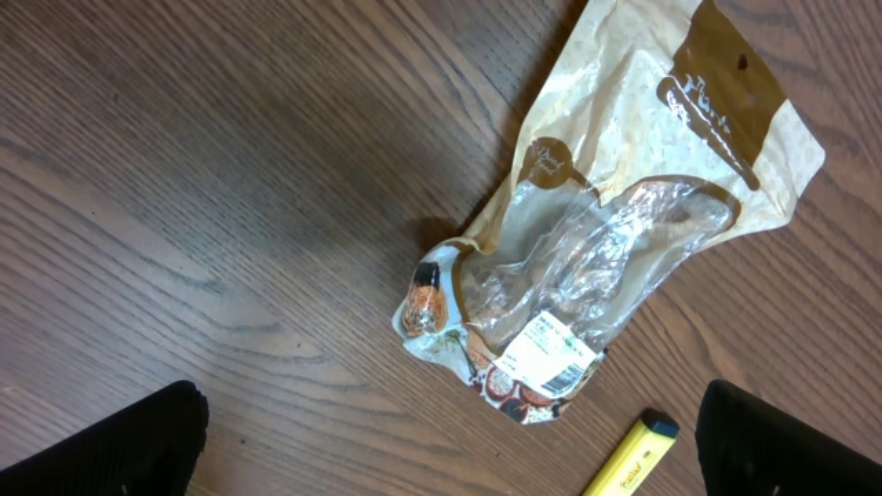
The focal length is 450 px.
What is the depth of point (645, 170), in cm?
19.7
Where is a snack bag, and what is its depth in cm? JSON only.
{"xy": [669, 153], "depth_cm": 19.3}
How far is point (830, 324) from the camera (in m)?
0.28
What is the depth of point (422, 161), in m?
0.21
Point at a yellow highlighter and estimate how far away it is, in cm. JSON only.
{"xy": [651, 438], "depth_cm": 27.9}
